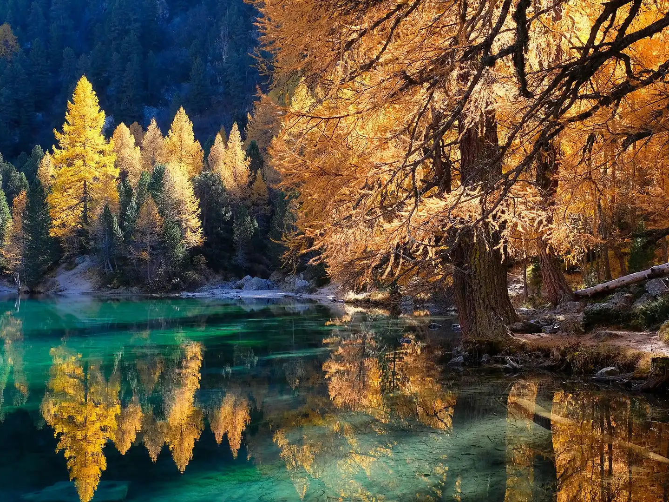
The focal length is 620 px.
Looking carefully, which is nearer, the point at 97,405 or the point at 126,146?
the point at 97,405

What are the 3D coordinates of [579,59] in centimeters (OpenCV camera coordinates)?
(234, -183, 581)

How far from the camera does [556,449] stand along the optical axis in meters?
6.50

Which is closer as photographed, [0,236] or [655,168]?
[655,168]

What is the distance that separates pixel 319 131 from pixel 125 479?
503 cm

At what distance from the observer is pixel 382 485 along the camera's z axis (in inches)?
229

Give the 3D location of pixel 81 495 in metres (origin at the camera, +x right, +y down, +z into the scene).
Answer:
(-2.38, 2.30, 6.04)

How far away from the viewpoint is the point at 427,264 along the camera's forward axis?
9.83m

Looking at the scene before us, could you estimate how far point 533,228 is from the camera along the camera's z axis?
326 inches

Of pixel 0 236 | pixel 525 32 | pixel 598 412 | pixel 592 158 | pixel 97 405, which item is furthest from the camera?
pixel 0 236

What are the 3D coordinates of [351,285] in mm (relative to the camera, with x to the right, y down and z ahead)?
(311, 603, 10863)

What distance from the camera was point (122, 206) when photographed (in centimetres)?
4808

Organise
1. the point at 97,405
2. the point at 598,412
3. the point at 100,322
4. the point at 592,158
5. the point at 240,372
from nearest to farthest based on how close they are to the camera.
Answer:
the point at 592,158 < the point at 598,412 < the point at 97,405 < the point at 240,372 < the point at 100,322

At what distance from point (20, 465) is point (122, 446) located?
1.08m

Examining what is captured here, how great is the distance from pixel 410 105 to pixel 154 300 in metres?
33.1

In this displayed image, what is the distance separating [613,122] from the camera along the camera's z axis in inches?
220

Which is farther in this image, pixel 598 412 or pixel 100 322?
pixel 100 322

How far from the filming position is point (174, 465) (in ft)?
22.4

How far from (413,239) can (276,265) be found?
3868cm

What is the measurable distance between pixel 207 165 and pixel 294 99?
42.6m

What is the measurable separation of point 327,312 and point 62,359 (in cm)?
1343

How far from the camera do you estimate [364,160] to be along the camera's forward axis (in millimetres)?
8968

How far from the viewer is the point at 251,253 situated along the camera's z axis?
158 ft
